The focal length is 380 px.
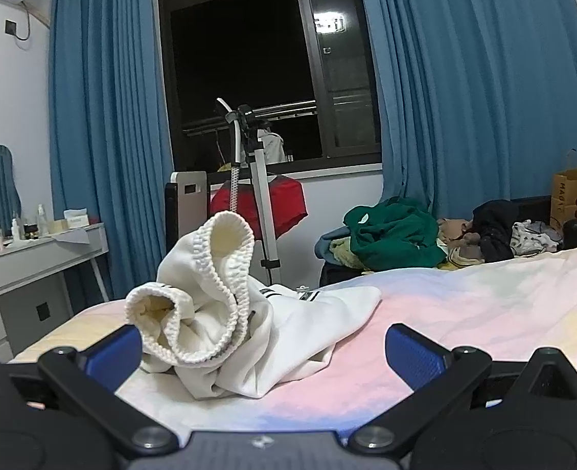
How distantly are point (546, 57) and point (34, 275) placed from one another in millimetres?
2807

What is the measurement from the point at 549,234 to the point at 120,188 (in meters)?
2.290

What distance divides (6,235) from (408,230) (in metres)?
1.984

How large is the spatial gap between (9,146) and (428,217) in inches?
87.34

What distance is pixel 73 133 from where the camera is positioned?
1991 millimetres

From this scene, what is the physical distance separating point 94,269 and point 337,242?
134.8cm

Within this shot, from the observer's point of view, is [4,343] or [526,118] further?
[526,118]

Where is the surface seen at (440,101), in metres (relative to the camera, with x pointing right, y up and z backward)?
(0.760, 0.660, -1.702)

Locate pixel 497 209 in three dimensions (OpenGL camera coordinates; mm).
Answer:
(876, 110, -1419)

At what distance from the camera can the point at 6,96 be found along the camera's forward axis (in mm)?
1614

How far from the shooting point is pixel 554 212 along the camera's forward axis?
157.9 centimetres

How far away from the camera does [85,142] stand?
2004mm

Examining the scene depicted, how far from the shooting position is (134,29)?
1849 millimetres

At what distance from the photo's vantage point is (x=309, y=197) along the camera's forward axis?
1.952 m

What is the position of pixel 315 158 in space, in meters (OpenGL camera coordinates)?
(0.147, 0.408, -2.002)

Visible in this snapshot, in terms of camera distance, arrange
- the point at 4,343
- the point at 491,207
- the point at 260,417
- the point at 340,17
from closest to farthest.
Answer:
the point at 260,417
the point at 4,343
the point at 491,207
the point at 340,17

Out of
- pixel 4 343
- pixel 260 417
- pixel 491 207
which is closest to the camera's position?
pixel 260 417

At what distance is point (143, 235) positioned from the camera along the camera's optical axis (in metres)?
2.029

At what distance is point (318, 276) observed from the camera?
1962 millimetres

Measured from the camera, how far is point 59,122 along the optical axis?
1.985 metres

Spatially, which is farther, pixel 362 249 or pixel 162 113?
pixel 162 113

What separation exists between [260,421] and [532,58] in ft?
7.027

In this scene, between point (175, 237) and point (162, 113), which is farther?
point (162, 113)
